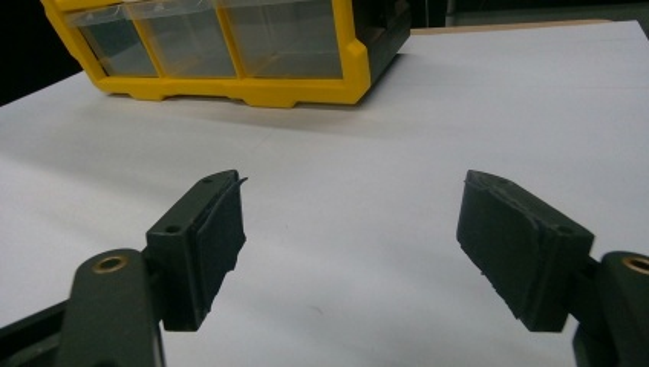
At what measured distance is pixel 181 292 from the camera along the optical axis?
7.1cm

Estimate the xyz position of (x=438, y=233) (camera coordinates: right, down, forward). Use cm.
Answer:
(6.0, 2.6, 17.5)

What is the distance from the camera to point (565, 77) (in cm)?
27.2

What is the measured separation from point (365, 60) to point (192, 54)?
0.640 ft

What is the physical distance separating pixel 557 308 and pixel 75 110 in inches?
21.08

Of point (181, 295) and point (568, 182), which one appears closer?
point (181, 295)

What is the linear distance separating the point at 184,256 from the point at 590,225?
0.18 metres

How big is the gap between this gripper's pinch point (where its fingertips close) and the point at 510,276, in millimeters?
51

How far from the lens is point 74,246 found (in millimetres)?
217

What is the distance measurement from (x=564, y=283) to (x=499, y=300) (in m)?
0.08

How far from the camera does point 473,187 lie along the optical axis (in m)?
0.09

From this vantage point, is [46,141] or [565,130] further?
[46,141]

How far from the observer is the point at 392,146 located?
242 mm

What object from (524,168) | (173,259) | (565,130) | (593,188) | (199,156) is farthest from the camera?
(199,156)

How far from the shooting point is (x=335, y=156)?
245 millimetres

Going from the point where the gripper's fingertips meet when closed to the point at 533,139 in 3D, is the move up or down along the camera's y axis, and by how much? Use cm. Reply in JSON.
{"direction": "up", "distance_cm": 3.5}

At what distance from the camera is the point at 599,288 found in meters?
0.06

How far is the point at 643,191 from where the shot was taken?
17.1 centimetres

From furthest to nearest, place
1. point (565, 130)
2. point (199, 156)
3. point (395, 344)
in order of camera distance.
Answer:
point (199, 156) → point (565, 130) → point (395, 344)

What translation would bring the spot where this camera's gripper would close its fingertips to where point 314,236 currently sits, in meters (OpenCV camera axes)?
(-0.014, 0.023, 0.076)

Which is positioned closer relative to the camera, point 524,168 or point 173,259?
point 173,259

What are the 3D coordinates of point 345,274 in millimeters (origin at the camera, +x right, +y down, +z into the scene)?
(11, 45, 165)

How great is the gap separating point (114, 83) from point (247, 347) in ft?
1.36

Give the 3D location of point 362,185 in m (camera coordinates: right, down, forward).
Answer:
(0.024, 0.002, 0.214)

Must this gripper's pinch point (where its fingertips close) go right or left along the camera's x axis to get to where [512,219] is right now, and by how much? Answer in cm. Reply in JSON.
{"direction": "right", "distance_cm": 3.6}

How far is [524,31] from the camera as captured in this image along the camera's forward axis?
0.37m

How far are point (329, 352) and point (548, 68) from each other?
30.1 centimetres
